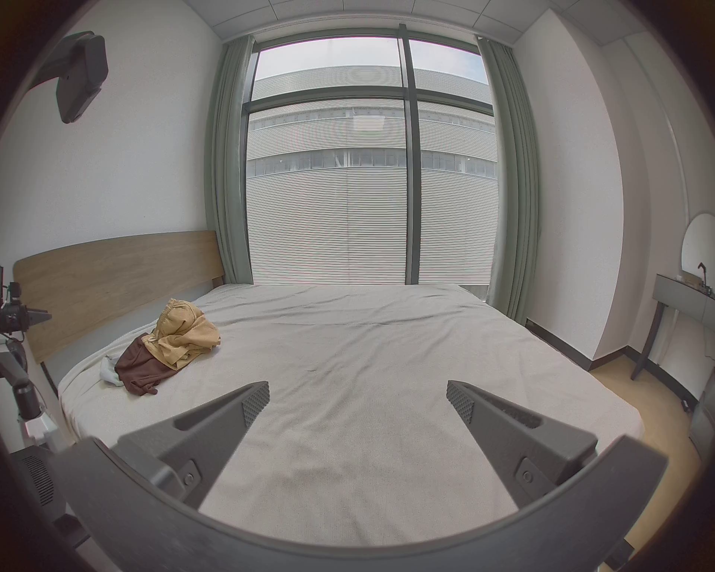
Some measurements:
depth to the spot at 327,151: 1.38 m.
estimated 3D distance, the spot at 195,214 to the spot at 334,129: 1.35 m.
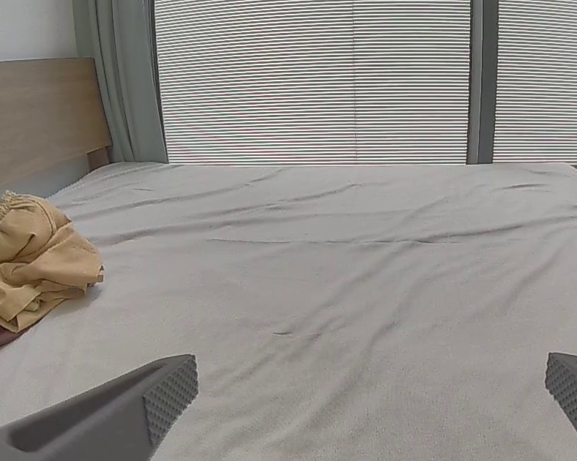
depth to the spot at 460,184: 1.13 m.
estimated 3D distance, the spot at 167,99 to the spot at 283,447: 1.60 m.
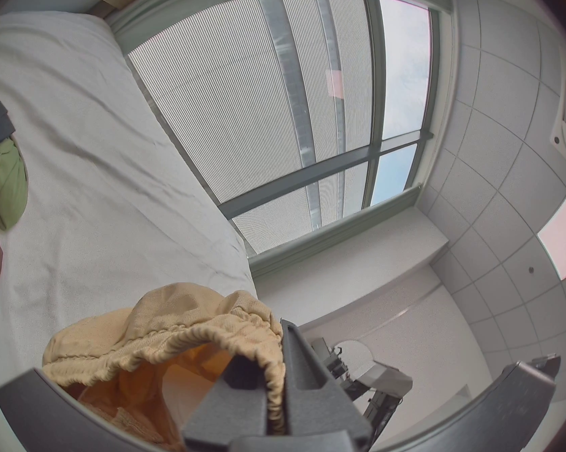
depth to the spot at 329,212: 2.03 m.
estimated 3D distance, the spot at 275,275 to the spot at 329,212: 1.06 m.
